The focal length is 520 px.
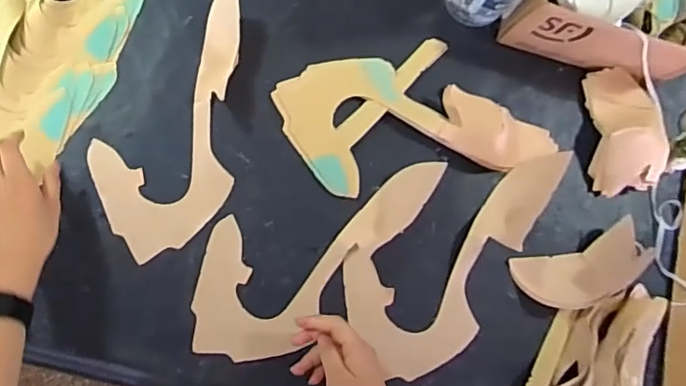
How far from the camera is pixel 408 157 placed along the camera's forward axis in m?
0.639

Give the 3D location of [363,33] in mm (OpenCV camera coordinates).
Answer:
(22, -199, 659)

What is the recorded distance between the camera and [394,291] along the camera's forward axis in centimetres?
61.2

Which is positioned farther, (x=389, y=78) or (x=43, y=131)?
(x=389, y=78)

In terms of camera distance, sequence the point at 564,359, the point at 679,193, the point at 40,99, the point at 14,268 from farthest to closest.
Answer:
the point at 679,193 → the point at 564,359 → the point at 40,99 → the point at 14,268

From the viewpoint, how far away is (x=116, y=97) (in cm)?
58.7

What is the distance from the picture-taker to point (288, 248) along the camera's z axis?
1.950 ft

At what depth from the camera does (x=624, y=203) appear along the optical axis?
0.686 meters

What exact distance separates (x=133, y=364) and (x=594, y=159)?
1.927 ft

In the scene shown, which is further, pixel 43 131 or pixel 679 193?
pixel 679 193

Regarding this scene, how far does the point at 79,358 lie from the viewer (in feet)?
1.745

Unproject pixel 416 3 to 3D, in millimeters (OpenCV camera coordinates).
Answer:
(90, -243, 687)

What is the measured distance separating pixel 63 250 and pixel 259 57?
31.8 cm

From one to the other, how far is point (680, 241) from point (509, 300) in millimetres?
223

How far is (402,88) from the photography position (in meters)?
0.647

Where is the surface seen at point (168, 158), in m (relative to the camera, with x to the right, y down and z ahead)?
(-0.205, -0.040, 0.587)

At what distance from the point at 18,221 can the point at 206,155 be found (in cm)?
21.5

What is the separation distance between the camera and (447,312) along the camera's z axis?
62.2cm

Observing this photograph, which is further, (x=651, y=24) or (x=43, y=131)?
(x=651, y=24)

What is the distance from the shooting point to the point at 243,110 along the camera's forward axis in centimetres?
61.2

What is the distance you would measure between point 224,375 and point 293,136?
0.920 ft

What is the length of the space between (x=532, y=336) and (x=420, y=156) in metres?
0.239

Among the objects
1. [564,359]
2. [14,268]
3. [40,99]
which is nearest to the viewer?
[14,268]
